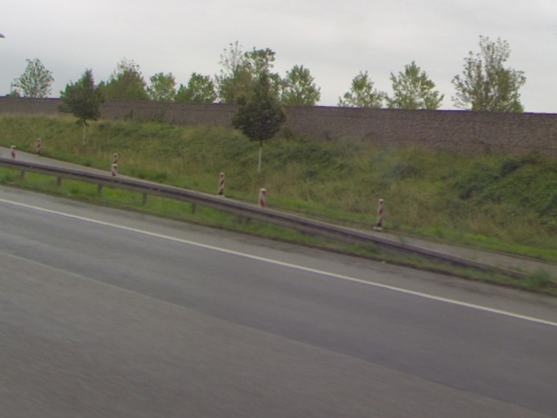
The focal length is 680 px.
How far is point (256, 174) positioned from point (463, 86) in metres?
12.0

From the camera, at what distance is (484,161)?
3005 centimetres

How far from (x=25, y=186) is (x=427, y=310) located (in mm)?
16638

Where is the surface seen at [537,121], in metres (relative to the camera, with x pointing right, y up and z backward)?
(11.65, 3.81, -29.20)

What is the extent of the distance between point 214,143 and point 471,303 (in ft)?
118

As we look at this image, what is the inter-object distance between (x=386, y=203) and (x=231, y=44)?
946 inches

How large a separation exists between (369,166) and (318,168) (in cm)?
301

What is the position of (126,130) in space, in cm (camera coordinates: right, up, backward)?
(-1116, 573, -5358)

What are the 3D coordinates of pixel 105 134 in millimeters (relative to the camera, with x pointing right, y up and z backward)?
(-12851, 5507, -54543)

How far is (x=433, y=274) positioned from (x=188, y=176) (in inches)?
1153

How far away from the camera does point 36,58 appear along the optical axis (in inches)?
3144

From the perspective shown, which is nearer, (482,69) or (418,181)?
(418,181)

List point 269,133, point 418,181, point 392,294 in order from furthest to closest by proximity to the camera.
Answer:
point 269,133
point 418,181
point 392,294

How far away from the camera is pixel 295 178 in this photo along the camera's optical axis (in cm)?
3646

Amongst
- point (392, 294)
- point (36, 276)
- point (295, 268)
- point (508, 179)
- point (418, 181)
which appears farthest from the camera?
point (418, 181)

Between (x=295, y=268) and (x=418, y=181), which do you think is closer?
(x=295, y=268)

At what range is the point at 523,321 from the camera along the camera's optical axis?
8539 mm

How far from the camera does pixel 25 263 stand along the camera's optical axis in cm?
868

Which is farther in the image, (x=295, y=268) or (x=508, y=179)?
(x=508, y=179)

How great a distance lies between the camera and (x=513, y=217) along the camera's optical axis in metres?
25.4

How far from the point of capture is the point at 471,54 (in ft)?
111

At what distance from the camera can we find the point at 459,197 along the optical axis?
28.3 meters

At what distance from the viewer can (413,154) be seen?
110 ft
